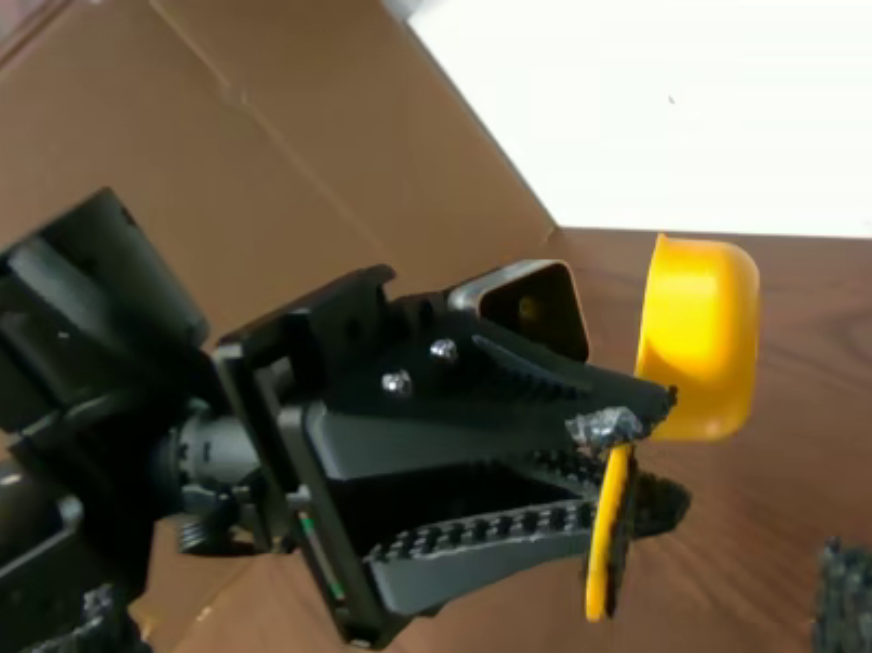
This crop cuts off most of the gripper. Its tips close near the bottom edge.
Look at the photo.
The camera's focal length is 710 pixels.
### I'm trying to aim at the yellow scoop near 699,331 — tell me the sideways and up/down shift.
6.2cm right, 0.9cm up

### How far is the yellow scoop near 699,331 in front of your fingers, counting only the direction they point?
About 9.8cm

